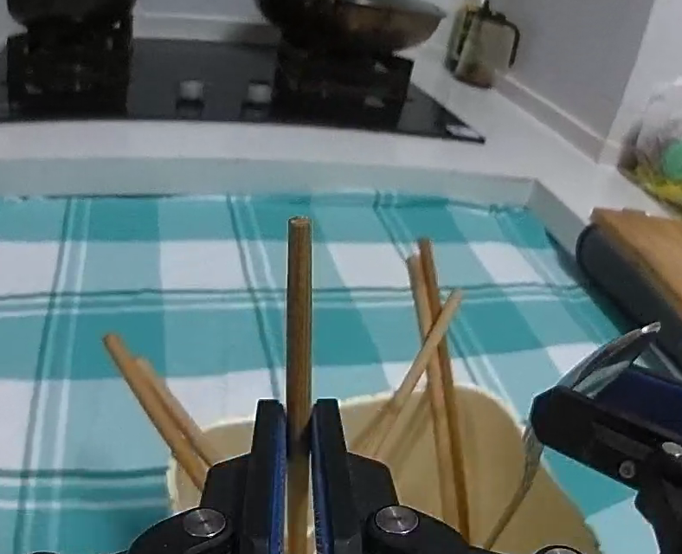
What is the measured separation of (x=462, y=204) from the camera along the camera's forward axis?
68.4 cm

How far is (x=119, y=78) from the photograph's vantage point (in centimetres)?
66.4

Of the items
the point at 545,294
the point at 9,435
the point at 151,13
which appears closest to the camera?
the point at 9,435

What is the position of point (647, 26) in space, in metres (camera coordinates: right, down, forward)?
(0.512, -0.405, 0.702)

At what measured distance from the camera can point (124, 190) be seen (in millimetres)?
530

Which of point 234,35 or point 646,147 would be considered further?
point 234,35

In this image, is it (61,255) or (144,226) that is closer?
(61,255)

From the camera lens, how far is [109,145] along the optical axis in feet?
1.702

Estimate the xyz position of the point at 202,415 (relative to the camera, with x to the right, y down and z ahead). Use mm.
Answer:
(-93, 94, 347)

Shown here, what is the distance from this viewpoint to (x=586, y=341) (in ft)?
1.693

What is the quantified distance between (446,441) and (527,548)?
0.222ft

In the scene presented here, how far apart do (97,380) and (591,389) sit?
1.064 ft

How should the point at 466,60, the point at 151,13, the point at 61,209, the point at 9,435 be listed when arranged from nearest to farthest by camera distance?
1. the point at 9,435
2. the point at 61,209
3. the point at 151,13
4. the point at 466,60

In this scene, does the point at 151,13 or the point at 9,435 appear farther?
the point at 151,13

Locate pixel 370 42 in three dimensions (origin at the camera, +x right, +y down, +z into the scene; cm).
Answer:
(4.9, -34.5, 73.8)

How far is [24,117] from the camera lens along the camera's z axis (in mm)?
531

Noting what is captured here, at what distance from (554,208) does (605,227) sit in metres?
0.093

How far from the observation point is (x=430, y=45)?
1.149 metres

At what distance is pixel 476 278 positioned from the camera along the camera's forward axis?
56.2 cm

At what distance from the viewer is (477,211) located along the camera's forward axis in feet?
2.246

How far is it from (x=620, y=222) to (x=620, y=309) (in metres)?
0.112

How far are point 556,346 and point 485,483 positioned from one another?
11.46 inches

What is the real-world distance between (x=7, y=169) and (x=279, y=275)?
30.9cm
